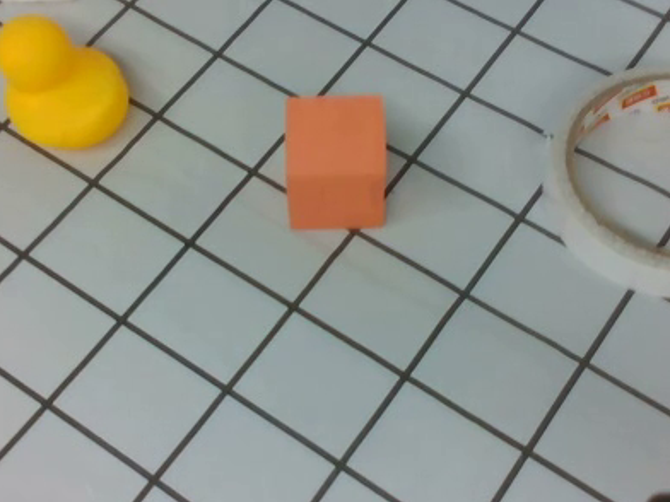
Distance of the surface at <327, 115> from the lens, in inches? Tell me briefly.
Looks like 14.9 inches.
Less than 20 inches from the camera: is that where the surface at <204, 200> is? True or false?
True.
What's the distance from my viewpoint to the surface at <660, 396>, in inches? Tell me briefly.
The surface at <660, 396> sits about 14.3 inches away.
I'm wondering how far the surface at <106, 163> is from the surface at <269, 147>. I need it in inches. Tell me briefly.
That's roughly 2.6 inches.
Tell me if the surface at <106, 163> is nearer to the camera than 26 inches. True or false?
True.
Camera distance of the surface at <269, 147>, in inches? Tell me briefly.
Roughly 16.4 inches.
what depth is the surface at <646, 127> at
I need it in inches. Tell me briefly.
Looks like 16.6 inches.
